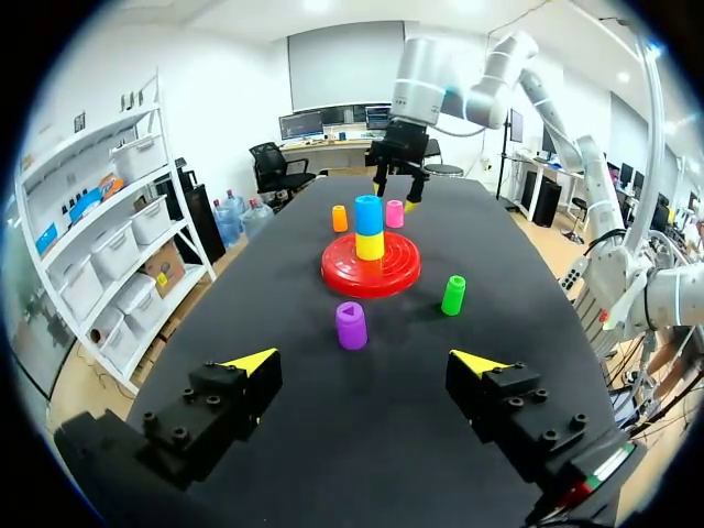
<question>I need to know which is nearer the camera, the purple cylinder at (352, 326) or pixel (543, 178).</question>
<answer>The purple cylinder at (352, 326).</answer>
<question>Please estimate how far the purple cylinder at (352, 326) lies from the green cylinder at (453, 295).</question>
<answer>5.5 inches.</answer>
<question>Not the pixel distance, the real one: how far is pixel (354, 124) from pixel (293, 277)?</question>
<answer>128.5 inches.</answer>
<question>What's the depth to pixel (409, 139)?</question>
<answer>15.0 inches.</answer>
<question>Checking: how far is the green cylinder at (453, 295) from my camera right now?</question>
<answer>11.4 inches.</answer>
<question>Tell me how far into the scene pixel (474, 163) sits, measured from the camera.</question>
<answer>119.0 inches.</answer>
<question>Figure out whether pixel (293, 277) or pixel (354, 124) is nearer the camera.</question>
<answer>Pixel (293, 277).</answer>
<question>Is it more than 40 inches from the camera to pixel (528, 116)?</question>
<answer>Yes.</answer>
